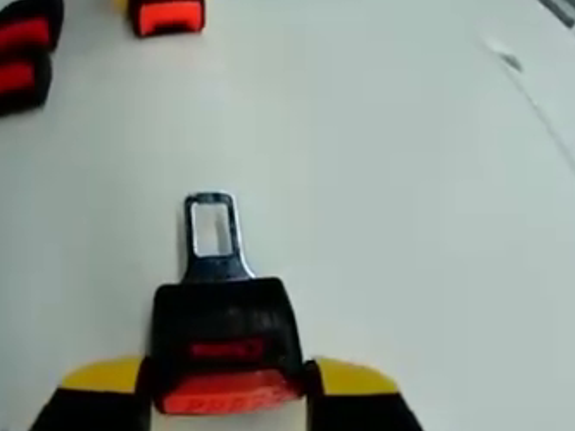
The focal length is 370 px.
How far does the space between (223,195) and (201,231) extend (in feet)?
0.069

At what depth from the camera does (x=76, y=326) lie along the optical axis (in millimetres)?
121

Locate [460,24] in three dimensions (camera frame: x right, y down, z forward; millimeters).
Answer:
(217, -218, 358)

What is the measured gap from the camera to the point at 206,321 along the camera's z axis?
0.377 ft

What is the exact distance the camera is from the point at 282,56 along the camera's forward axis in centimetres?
23.5

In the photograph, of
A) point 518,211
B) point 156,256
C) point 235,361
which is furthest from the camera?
point 518,211

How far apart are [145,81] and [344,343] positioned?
0.586 feet

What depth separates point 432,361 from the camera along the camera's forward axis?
150 millimetres

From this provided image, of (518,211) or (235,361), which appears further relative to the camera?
(518,211)

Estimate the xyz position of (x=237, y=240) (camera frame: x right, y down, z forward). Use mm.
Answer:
(-21, 11, 152)

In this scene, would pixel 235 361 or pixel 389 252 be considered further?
pixel 389 252

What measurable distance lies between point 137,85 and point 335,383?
0.188m

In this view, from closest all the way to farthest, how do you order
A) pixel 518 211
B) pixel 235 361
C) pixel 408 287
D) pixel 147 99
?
pixel 235 361 → pixel 408 287 → pixel 147 99 → pixel 518 211

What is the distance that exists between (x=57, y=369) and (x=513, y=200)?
0.900 feet

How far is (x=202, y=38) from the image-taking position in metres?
0.229

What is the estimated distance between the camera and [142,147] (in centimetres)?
17.1

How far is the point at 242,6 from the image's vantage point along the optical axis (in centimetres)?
26.4

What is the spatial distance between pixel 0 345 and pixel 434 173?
0.788ft

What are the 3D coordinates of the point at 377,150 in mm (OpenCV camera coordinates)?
(53, -37, 206)

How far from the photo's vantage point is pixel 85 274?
133 millimetres

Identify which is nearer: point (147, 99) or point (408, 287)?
point (408, 287)

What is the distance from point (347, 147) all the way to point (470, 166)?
3.62 inches

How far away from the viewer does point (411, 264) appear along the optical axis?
0.567 ft
